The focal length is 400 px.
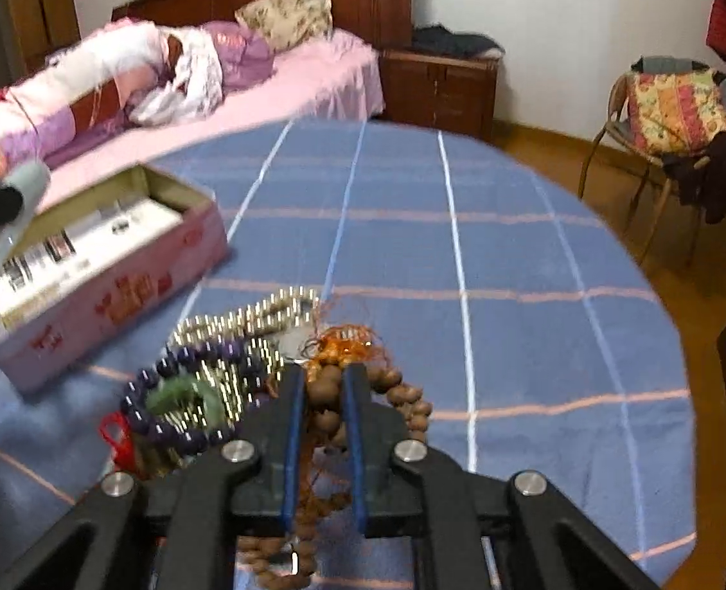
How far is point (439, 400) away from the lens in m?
0.201

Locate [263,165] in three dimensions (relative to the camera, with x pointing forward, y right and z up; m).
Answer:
(0.385, -0.101, 0.134)

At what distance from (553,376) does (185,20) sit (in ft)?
8.173

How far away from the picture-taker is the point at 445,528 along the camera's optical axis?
5.9 centimetres

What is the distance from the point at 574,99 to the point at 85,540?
90.36 inches

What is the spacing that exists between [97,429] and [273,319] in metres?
0.127

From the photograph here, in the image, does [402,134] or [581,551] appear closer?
[581,551]

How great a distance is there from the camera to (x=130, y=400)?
16.0 cm

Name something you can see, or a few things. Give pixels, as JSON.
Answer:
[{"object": "brown wooden bead strand", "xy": [325, 402]}]

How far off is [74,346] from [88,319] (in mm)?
21

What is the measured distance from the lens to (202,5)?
1644 mm

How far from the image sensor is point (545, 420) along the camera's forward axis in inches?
7.22

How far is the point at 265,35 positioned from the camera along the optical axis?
144.9cm

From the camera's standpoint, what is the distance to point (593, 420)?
17.7 centimetres

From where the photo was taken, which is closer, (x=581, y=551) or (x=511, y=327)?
(x=581, y=551)

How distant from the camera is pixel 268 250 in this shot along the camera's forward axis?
29.3 centimetres

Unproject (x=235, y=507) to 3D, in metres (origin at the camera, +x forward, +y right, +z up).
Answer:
(0.067, -0.024, -0.042)

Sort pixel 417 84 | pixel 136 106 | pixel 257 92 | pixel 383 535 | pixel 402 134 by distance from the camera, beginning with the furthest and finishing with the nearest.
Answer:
1. pixel 417 84
2. pixel 257 92
3. pixel 136 106
4. pixel 402 134
5. pixel 383 535
